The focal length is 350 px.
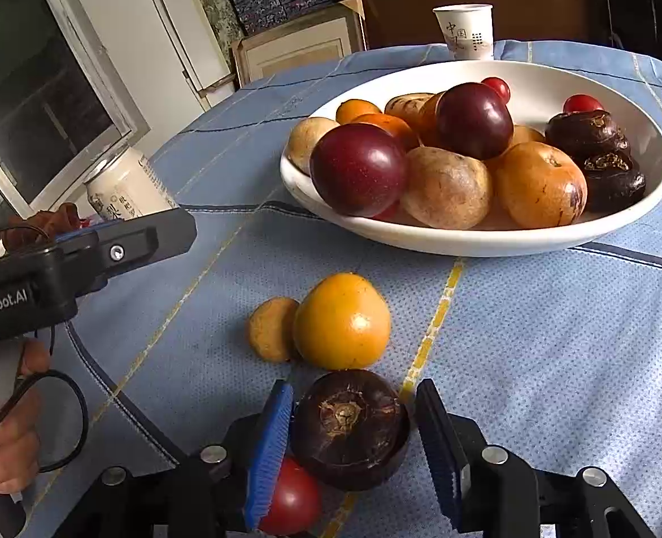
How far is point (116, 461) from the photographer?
0.470 feet

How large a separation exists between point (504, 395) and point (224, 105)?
0.65m

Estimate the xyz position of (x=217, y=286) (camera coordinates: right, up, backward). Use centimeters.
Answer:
(-7.1, -1.0, -21.0)

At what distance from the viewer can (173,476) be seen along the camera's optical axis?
0.06m

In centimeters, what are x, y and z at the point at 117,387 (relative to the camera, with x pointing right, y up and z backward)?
(-13.8, -7.1, -18.2)

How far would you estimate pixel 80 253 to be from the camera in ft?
0.28

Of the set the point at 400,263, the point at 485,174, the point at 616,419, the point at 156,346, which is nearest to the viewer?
the point at 616,419

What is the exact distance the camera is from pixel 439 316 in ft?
0.47

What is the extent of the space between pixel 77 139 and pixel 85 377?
134.4 cm

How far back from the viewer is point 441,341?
0.13m

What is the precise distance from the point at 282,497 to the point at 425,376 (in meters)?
0.07

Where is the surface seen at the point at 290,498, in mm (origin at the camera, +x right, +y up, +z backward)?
(-14, -69, -89)

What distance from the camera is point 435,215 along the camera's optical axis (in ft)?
0.46

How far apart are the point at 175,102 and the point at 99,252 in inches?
59.35

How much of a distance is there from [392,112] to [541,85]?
0.483 feet

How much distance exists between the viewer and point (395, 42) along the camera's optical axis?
41.97 inches

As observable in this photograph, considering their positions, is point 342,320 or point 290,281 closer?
point 342,320

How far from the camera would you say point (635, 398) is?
85 millimetres

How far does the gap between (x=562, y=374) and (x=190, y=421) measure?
0.544 ft

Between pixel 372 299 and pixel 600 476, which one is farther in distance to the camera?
pixel 372 299

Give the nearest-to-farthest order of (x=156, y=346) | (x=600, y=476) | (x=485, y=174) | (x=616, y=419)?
1. (x=600, y=476)
2. (x=616, y=419)
3. (x=485, y=174)
4. (x=156, y=346)

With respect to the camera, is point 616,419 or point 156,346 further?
point 156,346

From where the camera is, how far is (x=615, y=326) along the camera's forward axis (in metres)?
0.11
